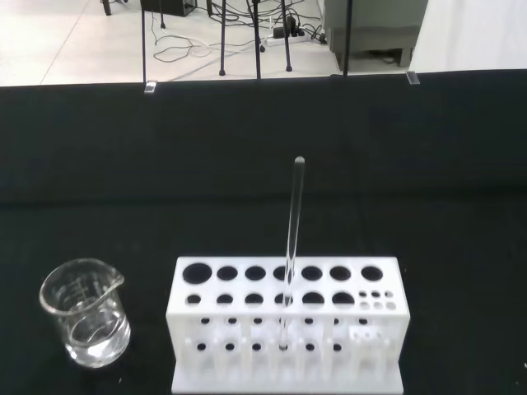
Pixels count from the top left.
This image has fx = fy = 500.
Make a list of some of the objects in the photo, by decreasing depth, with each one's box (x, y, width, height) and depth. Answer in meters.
black power adapter: [273, 16, 32, 23], 2.864 m
gray metal cabinet: [324, 0, 103, 67], 2.292 m
glass beaker: [40, 258, 90, 110], 0.542 m
white test tube rack: [166, 257, 244, 137], 0.498 m
glass stirring rod: [279, 156, 26, 195], 0.383 m

